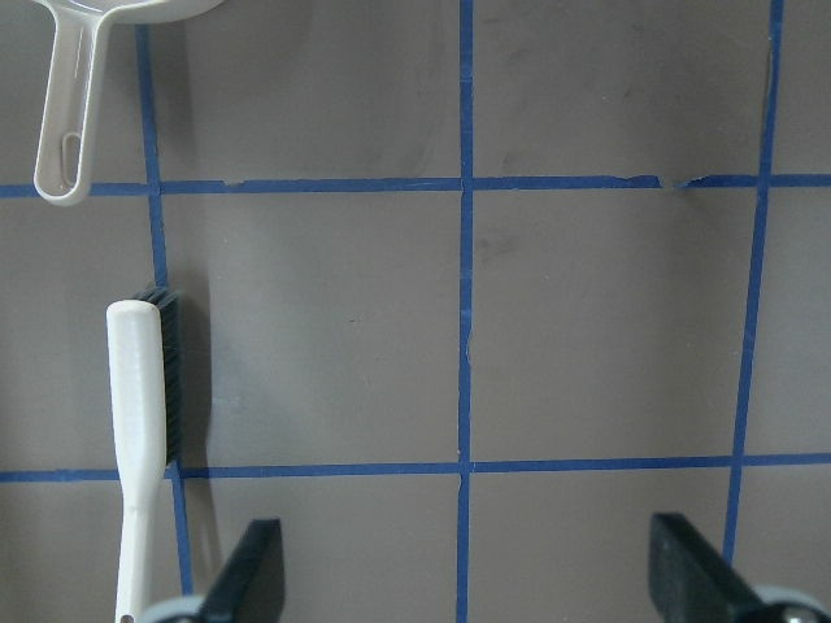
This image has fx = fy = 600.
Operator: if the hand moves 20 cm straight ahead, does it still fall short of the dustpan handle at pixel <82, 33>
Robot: Yes.
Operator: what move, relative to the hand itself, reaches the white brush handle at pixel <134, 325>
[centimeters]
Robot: 21.6 left, 2.3 up, 27.4 forward
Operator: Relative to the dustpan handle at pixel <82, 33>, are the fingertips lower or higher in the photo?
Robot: Lower.
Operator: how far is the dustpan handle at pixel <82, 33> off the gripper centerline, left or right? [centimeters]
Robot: 23.8 left
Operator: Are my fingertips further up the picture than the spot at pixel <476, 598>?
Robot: Yes.
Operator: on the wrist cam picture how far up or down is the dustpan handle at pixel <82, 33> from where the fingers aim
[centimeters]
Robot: 22.2 up
